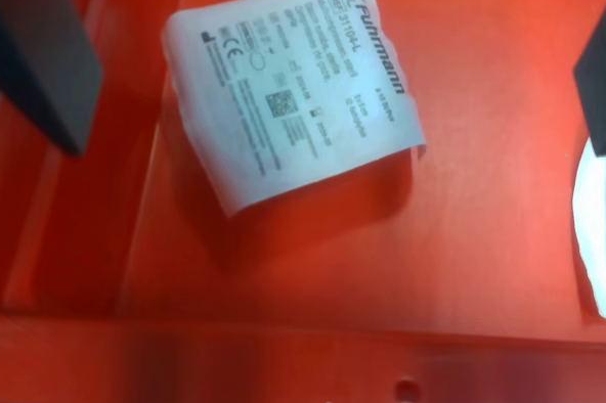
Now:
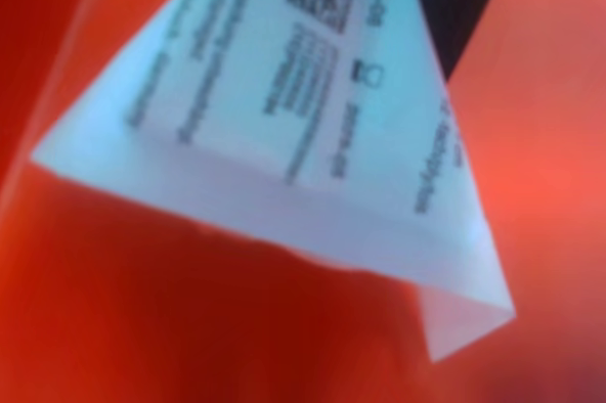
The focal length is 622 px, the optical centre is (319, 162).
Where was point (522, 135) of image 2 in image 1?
[450, 50]
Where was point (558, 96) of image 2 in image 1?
[472, 26]
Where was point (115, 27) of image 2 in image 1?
out of view
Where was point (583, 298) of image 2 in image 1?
[476, 135]
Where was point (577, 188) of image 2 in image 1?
[478, 79]
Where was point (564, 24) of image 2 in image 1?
out of view
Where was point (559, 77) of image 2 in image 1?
[474, 14]
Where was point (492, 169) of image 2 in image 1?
[433, 70]
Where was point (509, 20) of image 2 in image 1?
out of view
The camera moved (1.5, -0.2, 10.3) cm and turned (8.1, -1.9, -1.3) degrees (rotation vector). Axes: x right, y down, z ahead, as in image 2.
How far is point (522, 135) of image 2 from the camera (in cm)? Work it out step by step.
Match in image 1: (450, 50)
Lens distortion: small
Without the rotation = (450, 50) rotated by (-8.1, 1.9, 1.3) degrees = (471, 142)
Shift in x = 471 − 522 = -51 px
Pixels from centre = 471 − 319 = 152 px
Depth = (focal length × move right − pixels from centre × move ahead) ÷ shift = (622 × 1.5 − 152 × 10.3) ÷ (-51) = (933 − 1565.6) ÷ (-51) = -632.6 ÷ (-51) = 12.4 cm
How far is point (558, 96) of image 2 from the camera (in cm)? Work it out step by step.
Match in image 1: (472, 26)
Lens distortion: small
Without the rotation = (472, 26) rotated by (-8.1, 1.9, 1.3) degrees = (493, 119)
Shift in x = 493 − 558 = -65 px
Pixels from centre = 493 − 319 = 174 px
Depth = (focal length × move right − pixels from centre × move ahead) ÷ shift = (622 × 1.5 − 174 × 10.3) ÷ (-65) = (933 − 1792.2) ÷ (-65) = -859.2 ÷ (-65) = 13.2 cm
